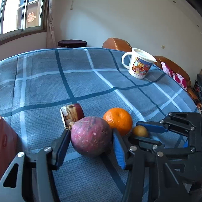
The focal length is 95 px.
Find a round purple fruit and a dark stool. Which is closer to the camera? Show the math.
Round purple fruit: at (91, 137), depth ≈ 9.0 cm
Dark stool: at (72, 43), depth ≈ 150.7 cm
Compare the depths: 9.0 < 150.7
Closer: round purple fruit
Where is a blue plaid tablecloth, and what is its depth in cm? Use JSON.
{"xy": [77, 81], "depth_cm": 23.2}
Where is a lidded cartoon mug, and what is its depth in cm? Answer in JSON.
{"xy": [139, 65], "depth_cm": 27.5}
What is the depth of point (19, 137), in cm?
11.1
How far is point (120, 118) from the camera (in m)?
0.124
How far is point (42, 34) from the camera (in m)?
1.359
